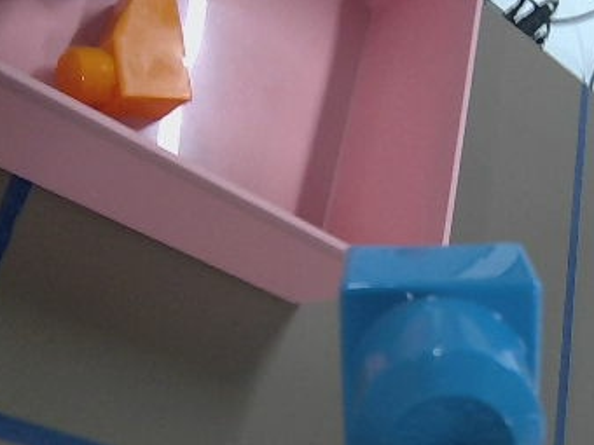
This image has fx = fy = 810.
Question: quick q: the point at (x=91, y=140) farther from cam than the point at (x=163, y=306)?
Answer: No

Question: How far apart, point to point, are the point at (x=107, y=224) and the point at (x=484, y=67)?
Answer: 0.339 m

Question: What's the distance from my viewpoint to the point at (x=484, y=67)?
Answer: 0.617 m

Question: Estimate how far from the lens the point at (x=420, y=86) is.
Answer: 0.467 m

